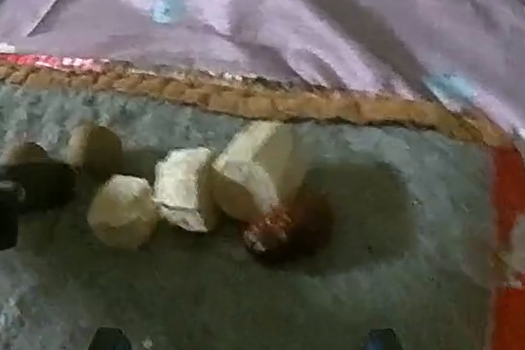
Input: What is the maximum extent of the brown ball at [296, 227]? (Unit: meters)
Output: Roughly 0.03 meters at its longest.
Input: Tell me the width of the brown ball at [296, 227] in the real world. (Unit: meters)
Output: I'd say 0.02 meters.
